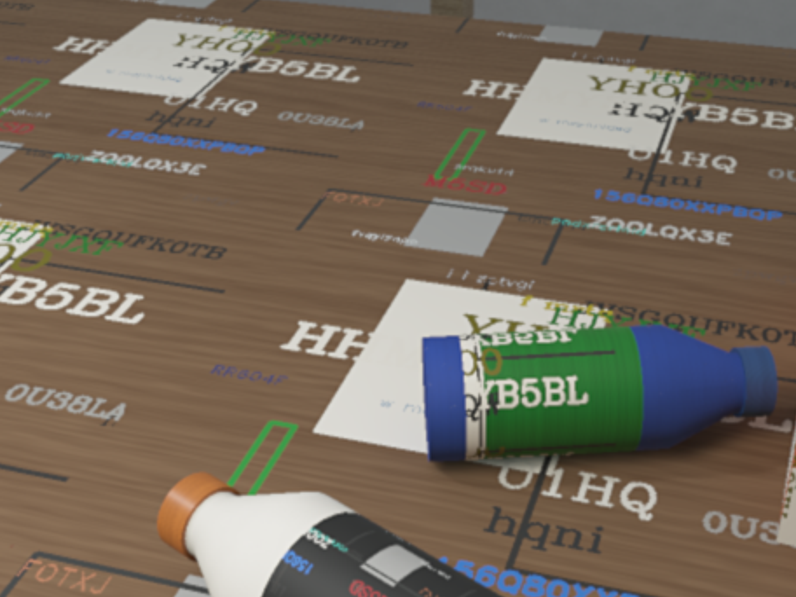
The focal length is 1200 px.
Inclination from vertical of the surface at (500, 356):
74°
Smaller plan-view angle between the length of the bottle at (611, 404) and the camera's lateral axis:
2°
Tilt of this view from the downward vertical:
58°
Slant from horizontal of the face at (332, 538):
2°
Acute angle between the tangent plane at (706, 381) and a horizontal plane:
54°
